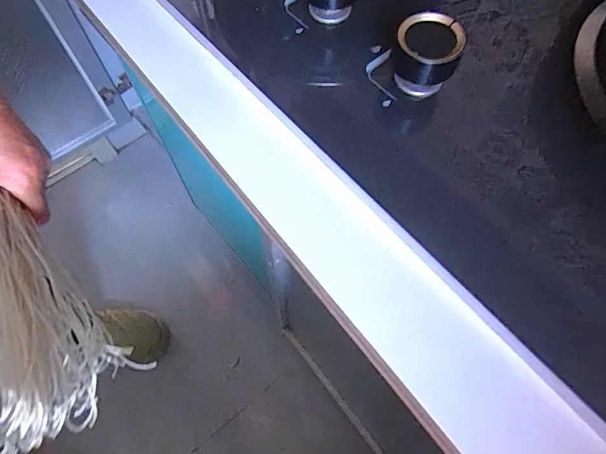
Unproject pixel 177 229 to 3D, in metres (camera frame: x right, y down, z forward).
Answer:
(-0.342, 0.004, 1.090)

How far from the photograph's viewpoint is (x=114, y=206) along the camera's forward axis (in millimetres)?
1122

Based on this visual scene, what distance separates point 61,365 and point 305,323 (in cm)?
67.9

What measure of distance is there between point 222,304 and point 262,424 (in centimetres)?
34.4

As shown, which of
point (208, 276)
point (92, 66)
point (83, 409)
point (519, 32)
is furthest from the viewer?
point (208, 276)

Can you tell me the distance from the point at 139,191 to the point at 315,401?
29.13 inches

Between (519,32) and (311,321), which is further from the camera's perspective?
(311,321)

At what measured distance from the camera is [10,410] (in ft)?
0.63

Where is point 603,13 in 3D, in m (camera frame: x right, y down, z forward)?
(0.229, -0.165, 0.324)

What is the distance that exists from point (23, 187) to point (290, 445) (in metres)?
1.01

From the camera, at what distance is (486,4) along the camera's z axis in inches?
26.34

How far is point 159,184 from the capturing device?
109.3 centimetres

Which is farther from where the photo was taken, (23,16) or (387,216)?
(23,16)

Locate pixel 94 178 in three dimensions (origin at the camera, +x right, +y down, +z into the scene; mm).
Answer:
(-601, -140, 1124)

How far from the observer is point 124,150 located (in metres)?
1.10

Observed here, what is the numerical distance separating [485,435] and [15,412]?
0.24 meters

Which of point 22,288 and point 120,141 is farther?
point 120,141

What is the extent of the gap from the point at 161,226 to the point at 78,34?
1.695 ft

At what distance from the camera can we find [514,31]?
2.209ft

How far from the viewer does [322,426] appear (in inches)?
43.99

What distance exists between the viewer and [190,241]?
3.545 ft

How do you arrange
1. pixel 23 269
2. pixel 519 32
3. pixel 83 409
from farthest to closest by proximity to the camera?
pixel 519 32 → pixel 23 269 → pixel 83 409

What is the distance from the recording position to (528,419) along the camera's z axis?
0.793 ft
